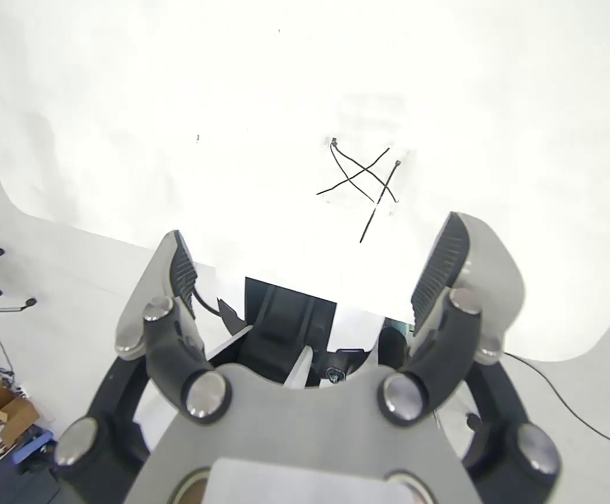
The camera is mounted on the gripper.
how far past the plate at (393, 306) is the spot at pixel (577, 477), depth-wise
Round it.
I can't see the plate here.

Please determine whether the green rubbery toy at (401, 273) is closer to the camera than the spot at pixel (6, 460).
The camera can't see the green rubbery toy from here.

Straight-line distance, the table at (263, 70) to the spot at pixel (53, 43)? Round it.
Approximately 32 centimetres.

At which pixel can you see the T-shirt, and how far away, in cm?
This photo doesn't show any T-shirt.

